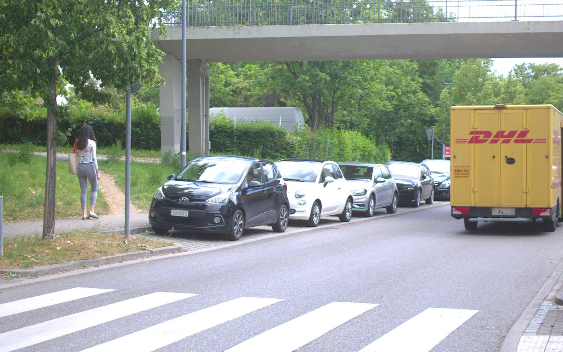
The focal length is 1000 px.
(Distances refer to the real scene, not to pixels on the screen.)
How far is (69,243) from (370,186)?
13.7 meters

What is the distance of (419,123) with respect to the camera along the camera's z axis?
62657mm

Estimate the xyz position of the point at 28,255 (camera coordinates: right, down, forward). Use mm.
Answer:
(-3164, 1034, 12667)

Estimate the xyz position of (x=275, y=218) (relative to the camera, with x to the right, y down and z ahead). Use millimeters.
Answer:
(-73, 892, 19471)

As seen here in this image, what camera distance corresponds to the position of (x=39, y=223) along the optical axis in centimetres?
1792

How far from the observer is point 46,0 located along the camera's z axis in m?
13.3

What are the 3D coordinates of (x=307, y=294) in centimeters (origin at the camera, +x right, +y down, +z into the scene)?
(30, 132, 1093)

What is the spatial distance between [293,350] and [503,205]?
1349 centimetres

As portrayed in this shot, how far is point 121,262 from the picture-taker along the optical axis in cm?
1375

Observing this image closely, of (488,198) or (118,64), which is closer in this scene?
(118,64)

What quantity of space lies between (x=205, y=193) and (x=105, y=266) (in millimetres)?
4991

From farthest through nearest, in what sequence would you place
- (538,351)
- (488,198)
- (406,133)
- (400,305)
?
1. (406,133)
2. (488,198)
3. (400,305)
4. (538,351)

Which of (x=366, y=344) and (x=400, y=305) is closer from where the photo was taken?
(x=366, y=344)

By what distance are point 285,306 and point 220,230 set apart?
25.1 ft

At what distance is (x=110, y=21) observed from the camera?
1360 cm

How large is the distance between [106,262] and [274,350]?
20.5 ft

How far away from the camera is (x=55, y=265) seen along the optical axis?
12.5 m

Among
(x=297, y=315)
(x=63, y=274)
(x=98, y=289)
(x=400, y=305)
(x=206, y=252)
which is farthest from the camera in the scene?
(x=206, y=252)

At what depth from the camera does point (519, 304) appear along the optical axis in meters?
10.3

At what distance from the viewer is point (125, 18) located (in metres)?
13.7

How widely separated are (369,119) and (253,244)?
130ft

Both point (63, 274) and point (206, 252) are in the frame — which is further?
point (206, 252)

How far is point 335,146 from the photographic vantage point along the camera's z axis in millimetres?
45174
